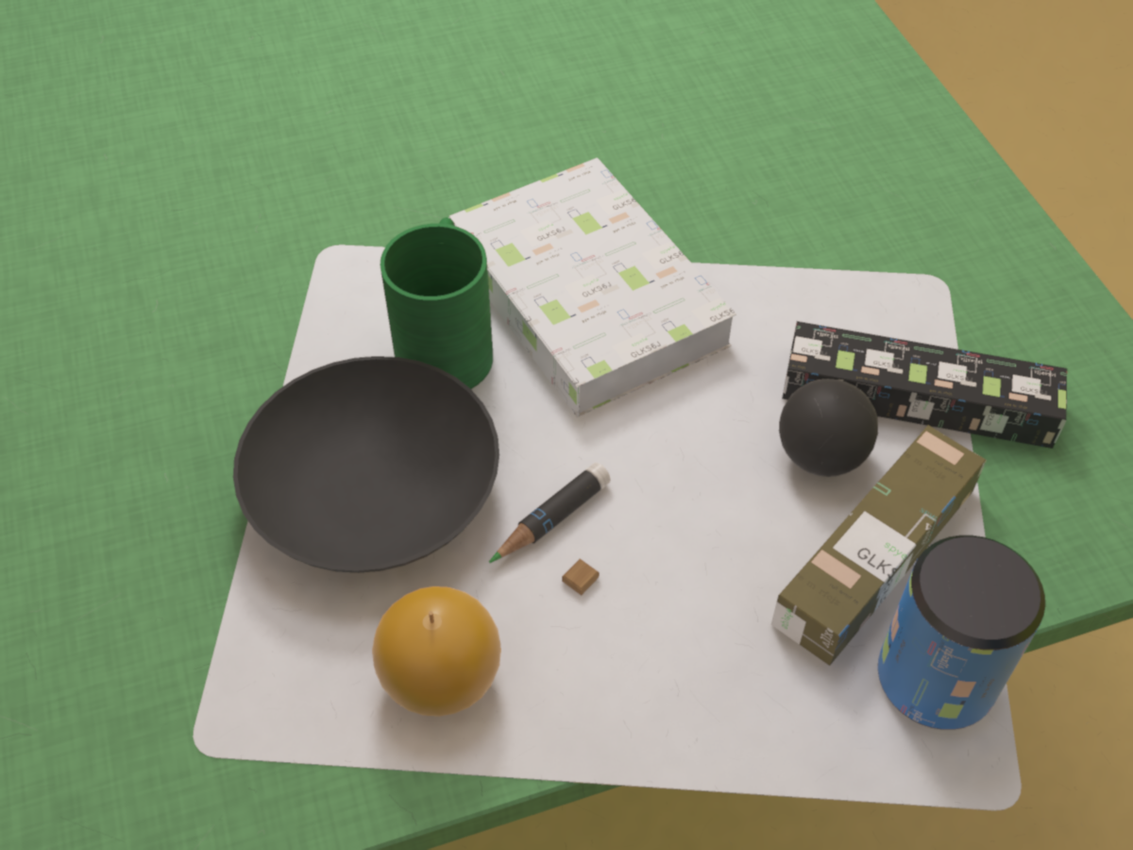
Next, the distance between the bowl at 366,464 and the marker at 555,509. 140 mm.
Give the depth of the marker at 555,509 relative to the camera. 881 mm.
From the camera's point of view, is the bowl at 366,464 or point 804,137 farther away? Point 804,137.
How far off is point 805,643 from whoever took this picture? 831 mm.
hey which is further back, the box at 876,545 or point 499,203 Point 499,203.
